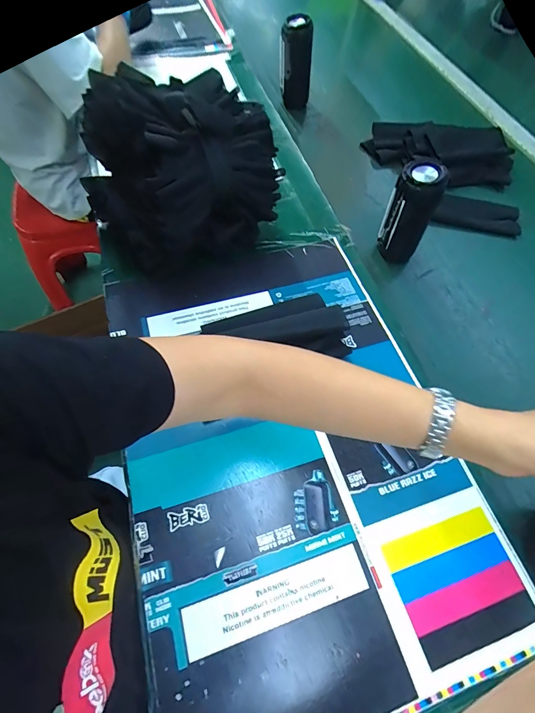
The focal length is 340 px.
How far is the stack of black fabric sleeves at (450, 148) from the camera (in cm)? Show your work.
Edges: (361, 149), (512, 160)
True size ≈ 30.7 cm
Apparent size = √((512 - 361)² + (160 - 149)²) = 151 px
Distance from the camera = focal length · true size / apparent size = 340 · 30.7 / 151 = 69.1 cm
